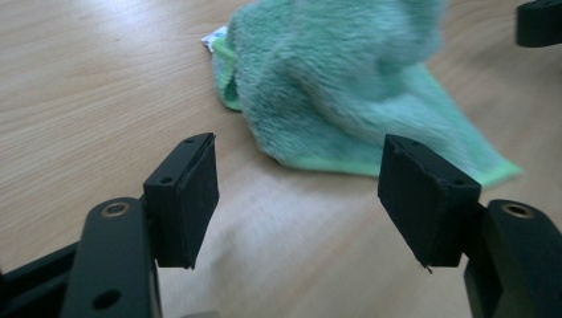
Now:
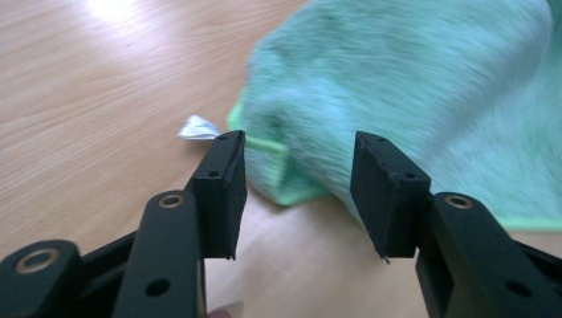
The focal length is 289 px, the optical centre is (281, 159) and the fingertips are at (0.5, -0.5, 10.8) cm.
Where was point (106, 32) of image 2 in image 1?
[92, 24]
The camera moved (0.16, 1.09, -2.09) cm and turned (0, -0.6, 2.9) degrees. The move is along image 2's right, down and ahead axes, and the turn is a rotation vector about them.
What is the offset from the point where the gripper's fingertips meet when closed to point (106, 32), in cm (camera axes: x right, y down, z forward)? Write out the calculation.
Same point in image 1: (92, 24)
Lens distortion: small
Corrected for the turn = (92, 24) rotated by (0, 0.6, -2.9) degrees = (90, 35)
Parallax in x = 90 - 106 = -16 px
Pixels from centre = 90 - 281 = -191 px
Depth = (focal length * move right - pixels from centre * move ahead) / parallax = (289 * 0.16 - (-191) * (-2.09)) / (-16) = (46.24 - 399.19) / (-16) = -352.95 / (-16) = 22.1 cm
Right of the camera = (x - centre x) * depth / focal length = (106 - 281) * 22.1 / 289 = -13.4 cm
Down from the camera = (y - centre y) * depth / focal length = (32 - 159) * 22.1 / 289 = -9.7 cm
From the fingertips = (right, down, depth) - fingertips = (-13.4, -9.7, 22.1) - (0.5, -0.5, 10.8) = (-13.9, -9.2, 11.3) cm
Between the fingers? no
